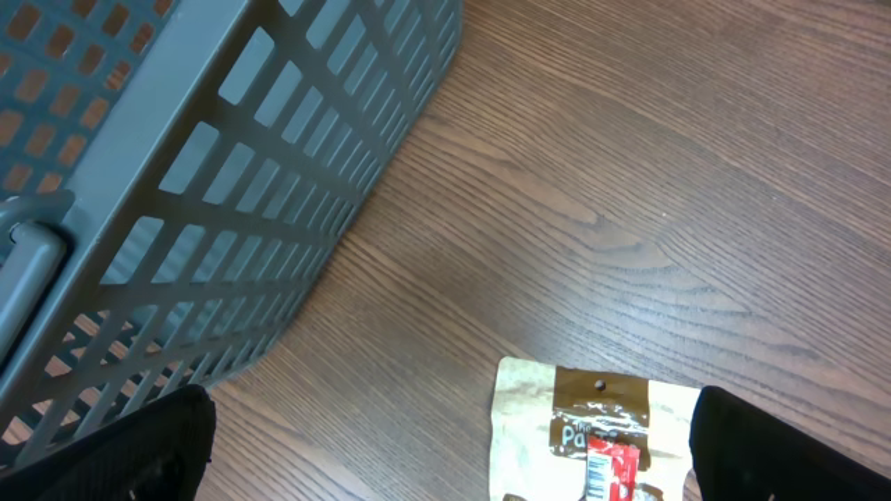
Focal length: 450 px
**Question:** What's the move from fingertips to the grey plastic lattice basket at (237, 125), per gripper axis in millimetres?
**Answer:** 74 to the left, 42 up and 93 forward

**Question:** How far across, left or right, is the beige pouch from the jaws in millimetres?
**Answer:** 84 to the right

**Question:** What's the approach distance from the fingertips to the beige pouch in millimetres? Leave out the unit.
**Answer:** 184

